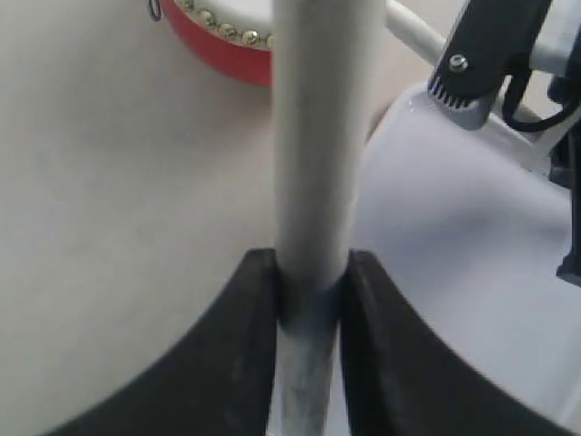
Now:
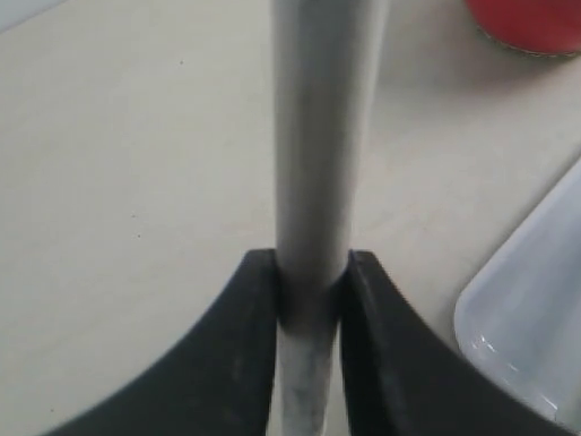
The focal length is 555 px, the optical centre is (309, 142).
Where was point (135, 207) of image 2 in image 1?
out of view
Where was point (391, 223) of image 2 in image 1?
[146, 313]
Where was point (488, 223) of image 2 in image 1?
hidden
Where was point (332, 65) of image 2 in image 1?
moved
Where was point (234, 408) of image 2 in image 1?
on the gripper
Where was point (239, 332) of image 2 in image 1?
on the gripper
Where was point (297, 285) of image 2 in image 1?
on the gripper
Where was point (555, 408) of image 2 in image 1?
out of view
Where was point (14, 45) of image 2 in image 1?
out of view
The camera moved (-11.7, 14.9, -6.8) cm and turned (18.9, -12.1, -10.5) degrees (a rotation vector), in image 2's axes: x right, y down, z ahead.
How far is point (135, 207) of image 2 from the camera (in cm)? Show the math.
Match in image 1: out of view, so can't triangulate
Depth ~ 41.5 cm
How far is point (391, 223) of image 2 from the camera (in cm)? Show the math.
Match in image 1: (146, 313)
Lens distortion: small
Corrected for the turn = (146, 313) rotated by (-18.9, 12.1, 10.5) degrees = (203, 501)
Disparity in y = 501 - 223 = 278 px
Pixels from centre = 501 - 142 = 359 px
Depth = (focal length * move down - pixels from centre * move ahead) / disparity = (555 * 14.9 - 359 * (-6.8)) / 278 = (8269.5 - (-2441.2)) / 278 = 10710.7 / 278 = 38.5 cm
